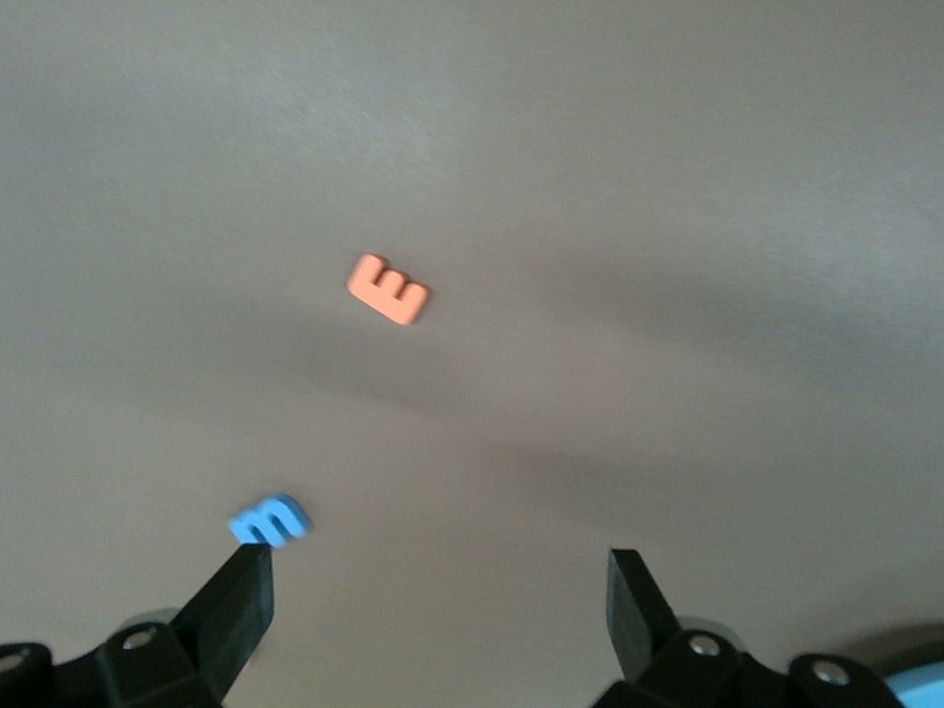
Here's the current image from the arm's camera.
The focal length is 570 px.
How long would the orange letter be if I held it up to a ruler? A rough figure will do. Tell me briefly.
I'd guess 0.03 metres.
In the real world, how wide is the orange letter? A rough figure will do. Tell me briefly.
0.02 metres wide.
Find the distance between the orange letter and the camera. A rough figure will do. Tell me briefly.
The depth is 0.26 metres.
